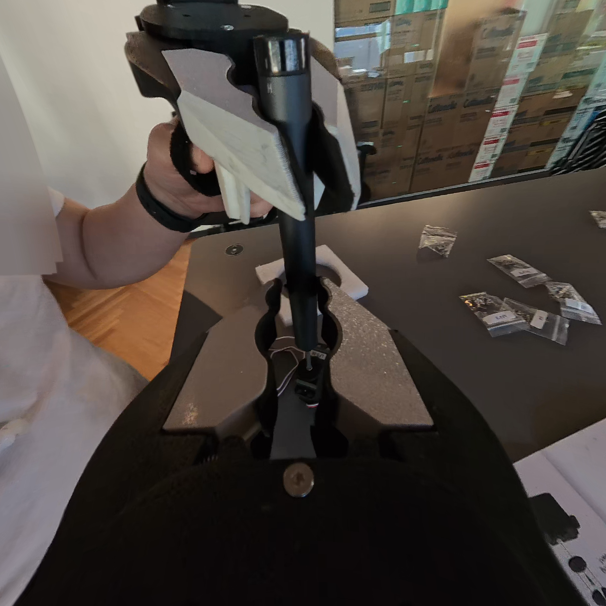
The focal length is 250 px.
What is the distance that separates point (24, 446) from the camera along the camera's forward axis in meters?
0.161

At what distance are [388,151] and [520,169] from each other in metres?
1.711

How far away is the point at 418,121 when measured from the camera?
2.330 meters

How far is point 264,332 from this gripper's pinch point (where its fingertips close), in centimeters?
6.0

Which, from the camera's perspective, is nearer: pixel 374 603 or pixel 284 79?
pixel 374 603

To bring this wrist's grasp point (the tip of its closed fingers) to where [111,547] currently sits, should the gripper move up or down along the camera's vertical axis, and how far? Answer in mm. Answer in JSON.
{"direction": "down", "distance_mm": 54}

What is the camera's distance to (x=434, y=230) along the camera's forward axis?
421 millimetres

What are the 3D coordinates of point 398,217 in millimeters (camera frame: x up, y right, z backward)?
(154, 173, -460)

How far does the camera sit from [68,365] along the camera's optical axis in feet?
0.677

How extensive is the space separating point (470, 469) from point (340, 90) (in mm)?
134

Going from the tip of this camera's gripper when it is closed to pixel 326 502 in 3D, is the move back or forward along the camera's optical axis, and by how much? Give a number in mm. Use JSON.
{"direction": "back", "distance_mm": 106}

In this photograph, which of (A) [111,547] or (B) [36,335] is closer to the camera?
(A) [111,547]

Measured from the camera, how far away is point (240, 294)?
355 millimetres

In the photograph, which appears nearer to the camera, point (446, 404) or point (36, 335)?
point (446, 404)

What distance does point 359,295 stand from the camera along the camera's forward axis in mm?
325

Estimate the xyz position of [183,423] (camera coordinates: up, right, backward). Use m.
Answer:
(-0.030, -0.030, -0.064)

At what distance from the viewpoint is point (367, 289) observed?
32.5cm

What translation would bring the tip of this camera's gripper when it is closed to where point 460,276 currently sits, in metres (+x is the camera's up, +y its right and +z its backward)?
(0.022, 0.213, -0.189)

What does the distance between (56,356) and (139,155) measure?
243.0cm

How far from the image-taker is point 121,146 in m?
1.943

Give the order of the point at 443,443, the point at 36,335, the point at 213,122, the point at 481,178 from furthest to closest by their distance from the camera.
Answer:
the point at 481,178 > the point at 36,335 > the point at 213,122 > the point at 443,443

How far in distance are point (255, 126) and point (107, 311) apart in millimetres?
2332

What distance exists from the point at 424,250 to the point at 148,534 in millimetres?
422

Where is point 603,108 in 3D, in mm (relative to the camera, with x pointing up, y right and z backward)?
(1991, 3065, -2598)

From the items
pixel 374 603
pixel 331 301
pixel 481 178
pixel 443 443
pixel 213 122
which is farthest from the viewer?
pixel 481 178

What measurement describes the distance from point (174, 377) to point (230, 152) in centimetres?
7.4

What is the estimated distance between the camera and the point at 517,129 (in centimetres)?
256.0
